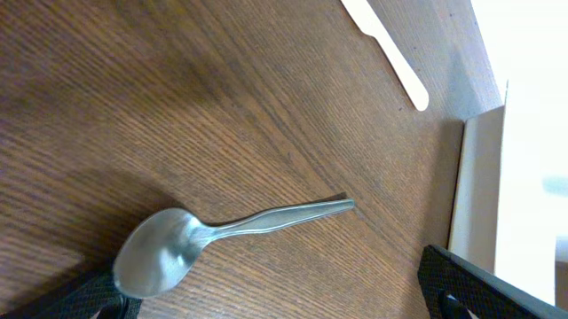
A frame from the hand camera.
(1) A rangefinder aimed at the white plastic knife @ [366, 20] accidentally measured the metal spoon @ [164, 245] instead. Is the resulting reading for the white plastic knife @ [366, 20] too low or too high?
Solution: Too low.
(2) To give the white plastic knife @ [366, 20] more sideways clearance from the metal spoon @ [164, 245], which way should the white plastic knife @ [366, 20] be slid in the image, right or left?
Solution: Right.
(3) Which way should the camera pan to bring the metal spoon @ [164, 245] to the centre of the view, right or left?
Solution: Left.
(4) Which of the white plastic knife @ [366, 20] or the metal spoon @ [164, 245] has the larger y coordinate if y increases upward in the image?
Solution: The white plastic knife.
